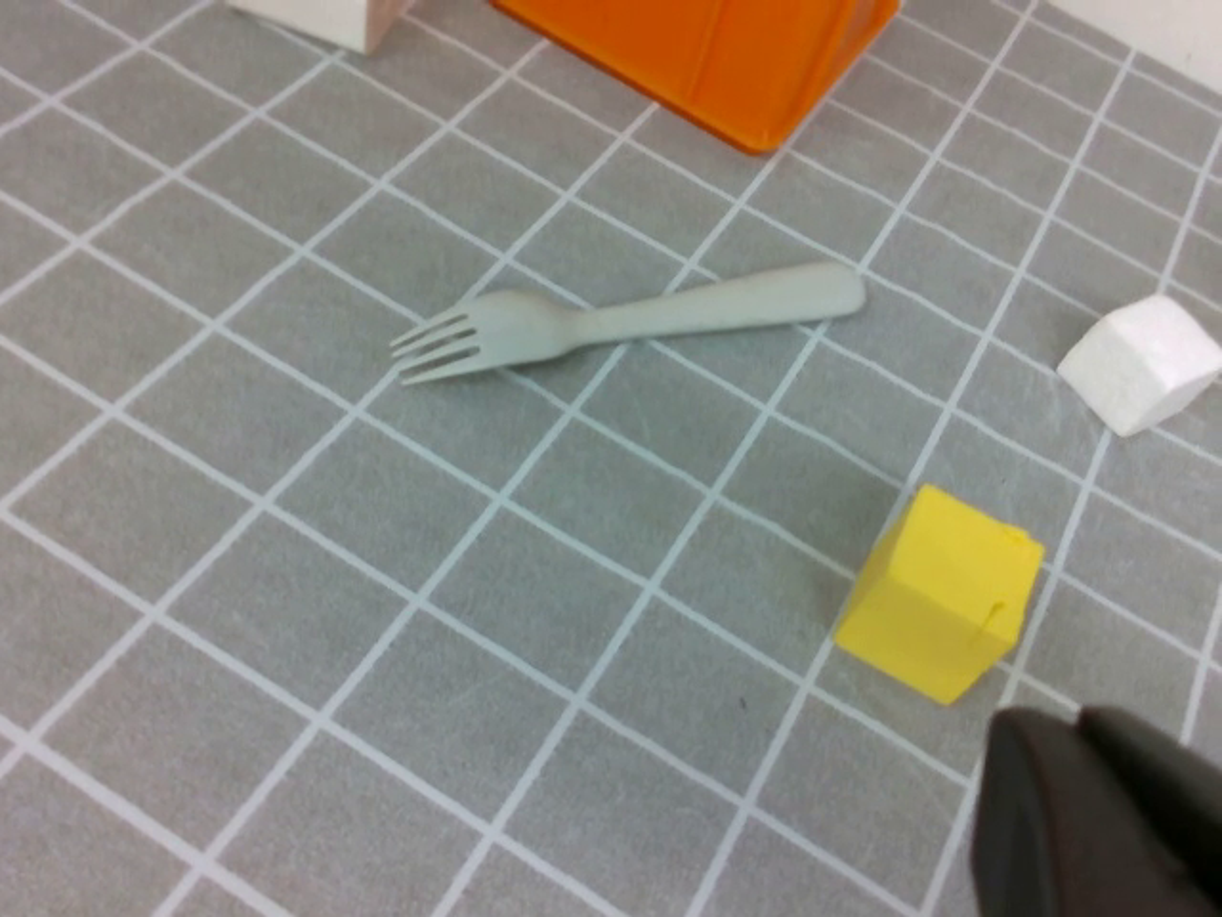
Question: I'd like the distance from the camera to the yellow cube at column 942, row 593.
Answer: 11.2 inches

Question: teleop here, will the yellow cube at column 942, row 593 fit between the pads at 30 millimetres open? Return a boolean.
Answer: false

